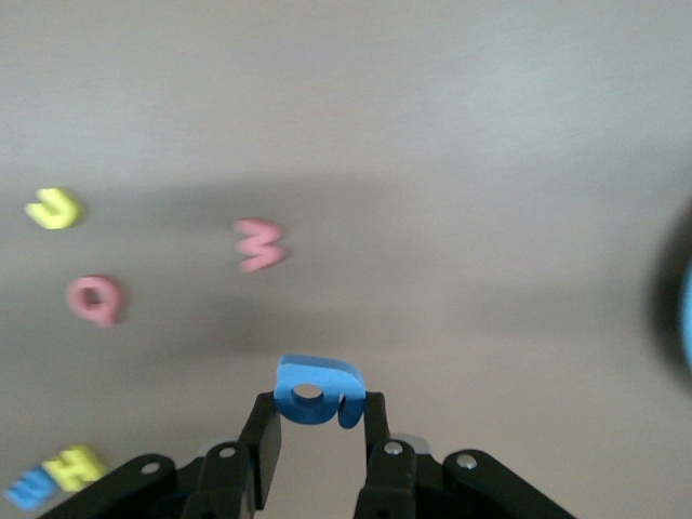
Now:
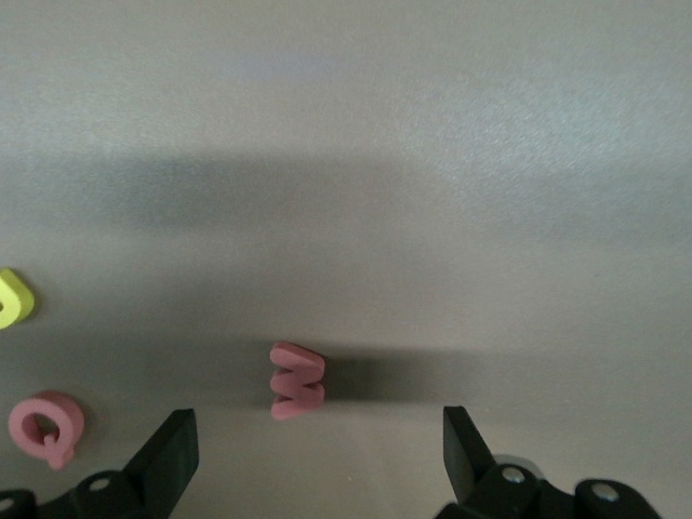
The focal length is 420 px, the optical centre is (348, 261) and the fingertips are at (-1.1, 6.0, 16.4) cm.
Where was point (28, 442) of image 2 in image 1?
[81, 307]
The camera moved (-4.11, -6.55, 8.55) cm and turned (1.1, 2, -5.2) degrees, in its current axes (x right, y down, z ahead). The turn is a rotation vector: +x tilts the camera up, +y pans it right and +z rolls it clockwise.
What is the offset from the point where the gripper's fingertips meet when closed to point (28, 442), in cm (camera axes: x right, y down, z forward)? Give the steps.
Same point in image 1: (81, 307)
Lens distortion: small
Without the rotation = (81, 307) rotated by (-1.1, -2, 5.2) degrees = (56, 291)
Shift in y = 291 - 442 = -151 px
Pixels from centre = 291 - 261 = 30 px
Depth = (focal length * move down - pixels from centre * move ahead) / shift = (420 * (-6.55) - 30 * 8.55) / (-151) = (-2751 - 256.5) / (-151) = -3007.5 / (-151) = 19.9 cm
Right of the camera ≈ -15.3 cm
Down from the camera ≈ 8.7 cm
Offset = (right, down, depth) - fingertips = (-15.3, 8.7, 19.9) - (-1.1, 6.0, 16.4) = (-14.2, 2.7, 3.5) cm
Between the fingers? no
